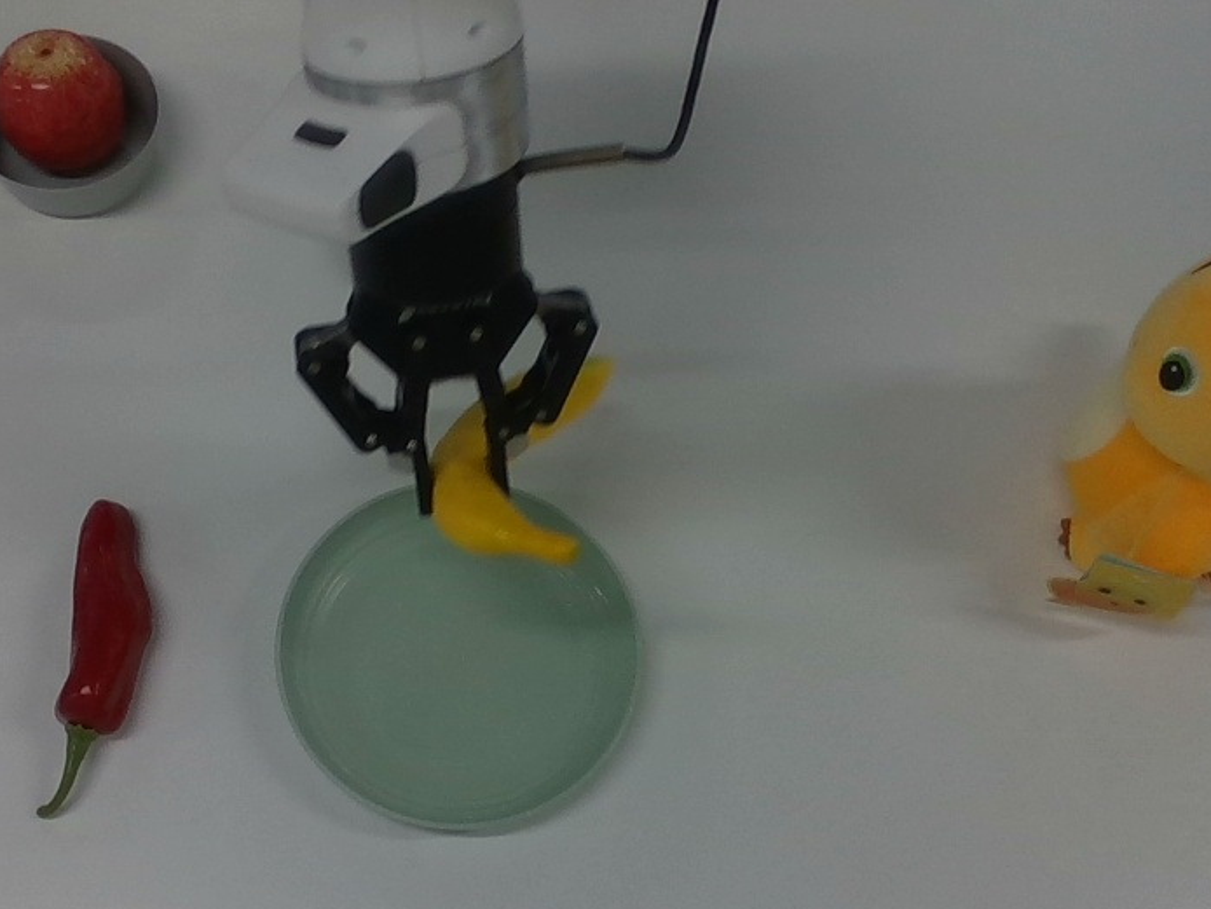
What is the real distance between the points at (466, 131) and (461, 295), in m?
0.076
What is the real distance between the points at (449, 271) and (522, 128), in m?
0.064
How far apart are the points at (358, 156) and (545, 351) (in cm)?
17.0
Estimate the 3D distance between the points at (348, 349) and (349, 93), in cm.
13.4
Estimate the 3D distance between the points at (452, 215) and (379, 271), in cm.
4.2
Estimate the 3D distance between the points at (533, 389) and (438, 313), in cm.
6.8
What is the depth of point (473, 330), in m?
0.669
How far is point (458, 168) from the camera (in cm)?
59.3
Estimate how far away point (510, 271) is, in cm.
64.8
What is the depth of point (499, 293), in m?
0.670
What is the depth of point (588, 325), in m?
0.684
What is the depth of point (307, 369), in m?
0.678
